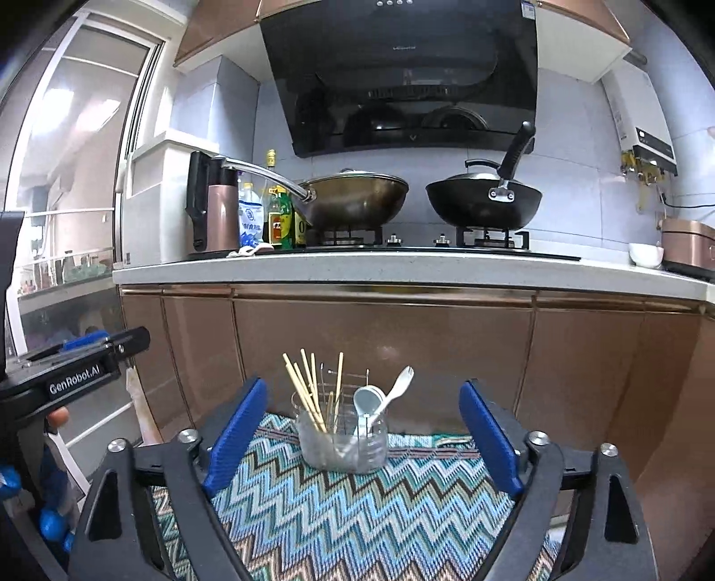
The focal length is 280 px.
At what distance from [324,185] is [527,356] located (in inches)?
21.36

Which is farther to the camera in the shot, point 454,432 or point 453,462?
point 454,432

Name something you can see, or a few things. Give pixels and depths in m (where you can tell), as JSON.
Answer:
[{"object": "white spork", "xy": [393, 391], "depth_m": 0.376}, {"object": "white spoon", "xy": [369, 400], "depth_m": 0.395}, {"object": "worktop", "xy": [402, 268], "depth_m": 0.420}, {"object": "zigzag cloth", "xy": [358, 505], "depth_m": 0.324}, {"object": "thin wire rack", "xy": [346, 380]}]

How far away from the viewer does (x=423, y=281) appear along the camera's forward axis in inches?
16.45

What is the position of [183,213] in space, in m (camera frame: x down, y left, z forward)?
(-0.243, 0.477, 0.592)

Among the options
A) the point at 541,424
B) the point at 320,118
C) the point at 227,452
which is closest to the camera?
the point at 227,452

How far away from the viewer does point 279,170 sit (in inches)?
39.66

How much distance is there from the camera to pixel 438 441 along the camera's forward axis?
46.1 centimetres

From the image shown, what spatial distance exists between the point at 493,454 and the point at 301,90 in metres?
1.02

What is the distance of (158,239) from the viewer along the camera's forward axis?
1.758 feet

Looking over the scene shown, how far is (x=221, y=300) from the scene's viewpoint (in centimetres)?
52.0

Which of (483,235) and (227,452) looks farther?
(483,235)

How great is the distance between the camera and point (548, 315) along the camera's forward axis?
0.39m

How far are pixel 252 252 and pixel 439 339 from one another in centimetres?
43.7

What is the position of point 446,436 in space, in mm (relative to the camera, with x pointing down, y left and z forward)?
(254, -160, 474)

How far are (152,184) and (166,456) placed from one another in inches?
30.44

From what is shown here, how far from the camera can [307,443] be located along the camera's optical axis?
1.290ft

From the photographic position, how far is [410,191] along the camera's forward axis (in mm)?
924
